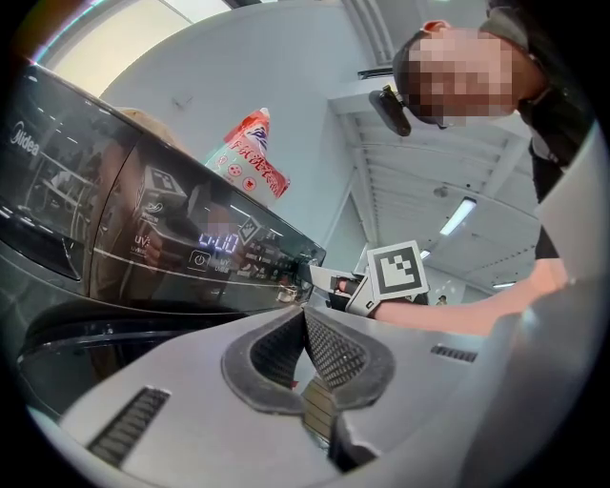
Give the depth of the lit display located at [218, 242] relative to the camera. 12.7 cm
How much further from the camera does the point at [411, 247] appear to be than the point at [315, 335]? 6.4 cm
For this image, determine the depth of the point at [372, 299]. 15.4 cm
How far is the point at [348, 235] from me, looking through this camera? 318.0 cm
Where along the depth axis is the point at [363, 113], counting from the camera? 132.2 cm
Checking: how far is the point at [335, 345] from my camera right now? 7.1 cm
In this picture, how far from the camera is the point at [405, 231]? 351.8 cm
